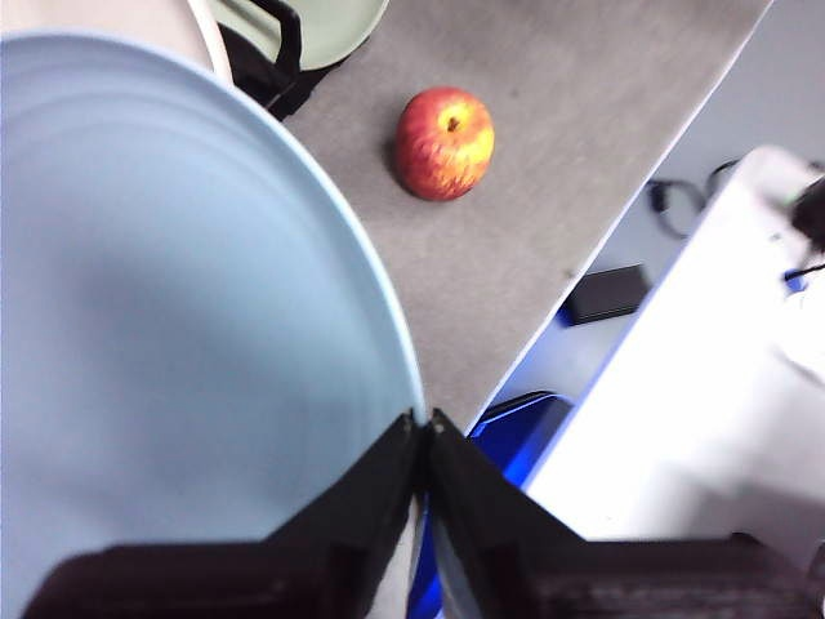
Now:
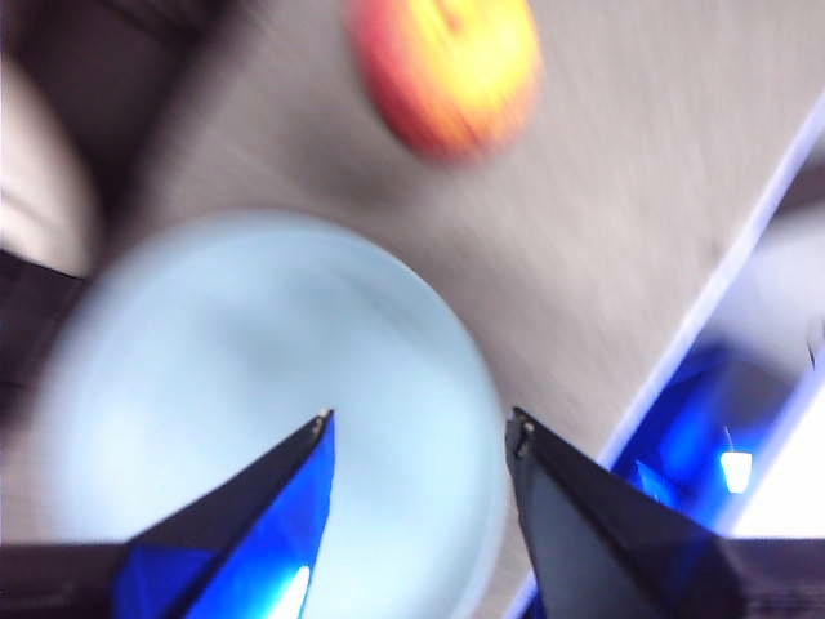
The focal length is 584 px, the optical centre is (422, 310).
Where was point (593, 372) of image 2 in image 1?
[497, 331]
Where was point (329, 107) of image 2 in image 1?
[349, 159]
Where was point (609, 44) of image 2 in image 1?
[515, 158]
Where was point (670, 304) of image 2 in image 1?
[539, 299]
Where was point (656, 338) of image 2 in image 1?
[531, 316]
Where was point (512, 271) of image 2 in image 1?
[455, 271]
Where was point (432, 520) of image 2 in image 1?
hidden
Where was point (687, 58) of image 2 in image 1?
[554, 173]
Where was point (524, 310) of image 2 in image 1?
[460, 293]
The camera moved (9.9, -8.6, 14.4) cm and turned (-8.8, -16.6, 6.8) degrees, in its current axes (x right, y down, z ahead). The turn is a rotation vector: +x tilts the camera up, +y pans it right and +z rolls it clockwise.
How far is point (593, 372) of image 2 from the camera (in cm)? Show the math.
In image 1: (497, 331)
Lens distortion: small
Without the rotation = (497, 331) rotated by (8.8, 16.6, -6.8) degrees = (679, 218)
Shift in y = 218 - 372 = -154 px
Pixels from centre = 218 - 310 = -92 px
Depth = (focal length * move down - pixels from centre * move ahead) / shift = (584 * (-8.6) - (-92) * 14.4) / (-154) = (-5022.4 - (-1324.8)) / (-154) = -3697.6 / (-154) = 24.0 cm
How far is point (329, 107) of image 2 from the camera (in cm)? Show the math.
In image 1: (349, 159)
Lens distortion: small
Without the rotation = (349, 159) rotated by (8.8, 16.6, -6.8) degrees = (496, 58)
Shift in x = 496 - 329 = 167 px
Pixels from centre = 496 - 422 = 74 px
Depth = (focal length * move right - pixels from centre * move ahead) / shift = (584 * 9.9 - 74 * 14.4) / 167 = (5781.6 - 1065.6) / 167 = 4716 / 167 = 28.2 cm
